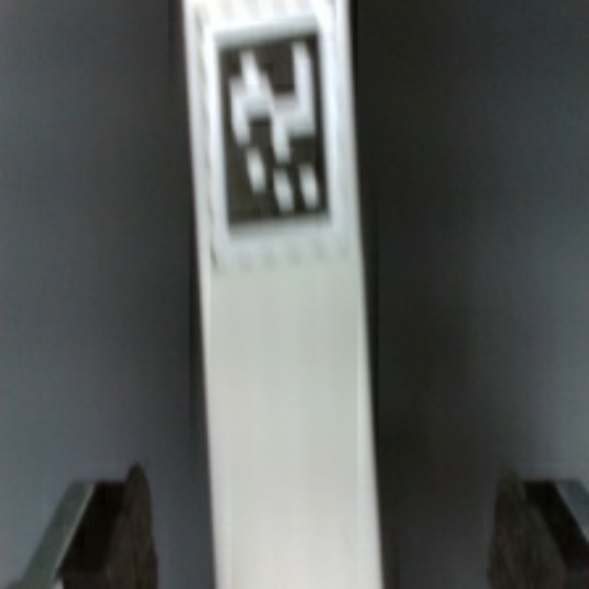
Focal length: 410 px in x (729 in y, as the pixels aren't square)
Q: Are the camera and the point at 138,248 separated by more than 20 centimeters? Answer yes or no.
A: no
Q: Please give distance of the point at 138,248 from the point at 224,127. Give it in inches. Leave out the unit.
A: 1.7
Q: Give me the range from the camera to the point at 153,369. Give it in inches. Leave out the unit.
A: 4.4
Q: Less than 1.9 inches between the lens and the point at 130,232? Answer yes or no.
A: no
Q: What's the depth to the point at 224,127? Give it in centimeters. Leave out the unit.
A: 8.0
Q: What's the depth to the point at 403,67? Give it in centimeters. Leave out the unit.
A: 10.8
